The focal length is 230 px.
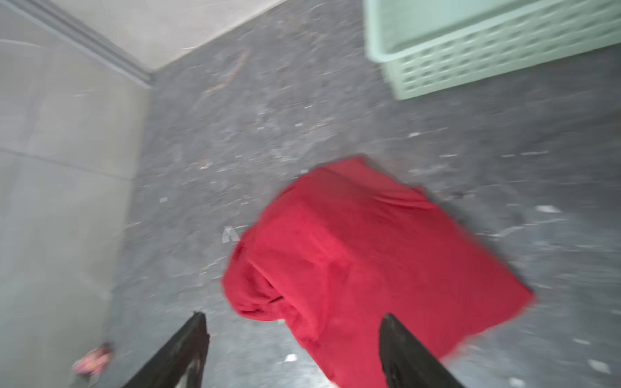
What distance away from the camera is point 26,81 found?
429 millimetres

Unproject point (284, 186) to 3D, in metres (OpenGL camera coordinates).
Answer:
(-0.039, 0.010, -0.325)

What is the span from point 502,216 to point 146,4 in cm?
64.1

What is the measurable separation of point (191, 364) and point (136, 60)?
0.755 m

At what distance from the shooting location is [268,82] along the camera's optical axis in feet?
1.238

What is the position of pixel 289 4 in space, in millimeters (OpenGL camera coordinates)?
(-37, 303, -388)

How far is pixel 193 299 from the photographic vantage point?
366 mm

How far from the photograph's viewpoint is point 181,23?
45.3 centimetres

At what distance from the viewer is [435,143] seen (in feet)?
0.812

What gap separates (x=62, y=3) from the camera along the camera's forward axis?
1.423 feet

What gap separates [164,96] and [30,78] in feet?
0.801

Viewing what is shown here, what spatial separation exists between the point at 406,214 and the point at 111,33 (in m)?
0.717

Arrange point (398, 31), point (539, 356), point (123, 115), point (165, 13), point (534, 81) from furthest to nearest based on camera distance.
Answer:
point (123, 115), point (165, 13), point (398, 31), point (534, 81), point (539, 356)

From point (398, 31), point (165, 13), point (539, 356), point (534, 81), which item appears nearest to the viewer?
point (539, 356)

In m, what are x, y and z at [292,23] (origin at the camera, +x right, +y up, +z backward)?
(-0.031, 0.265, -0.376)

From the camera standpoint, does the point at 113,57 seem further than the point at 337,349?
Yes

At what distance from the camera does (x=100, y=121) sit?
1.761 feet

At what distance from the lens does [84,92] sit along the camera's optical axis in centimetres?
51.1

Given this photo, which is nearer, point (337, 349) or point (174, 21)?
point (337, 349)

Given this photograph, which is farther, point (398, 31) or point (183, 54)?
point (183, 54)

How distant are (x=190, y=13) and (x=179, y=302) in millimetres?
508

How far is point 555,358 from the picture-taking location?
18.7 centimetres

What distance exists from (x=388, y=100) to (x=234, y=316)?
0.340 m
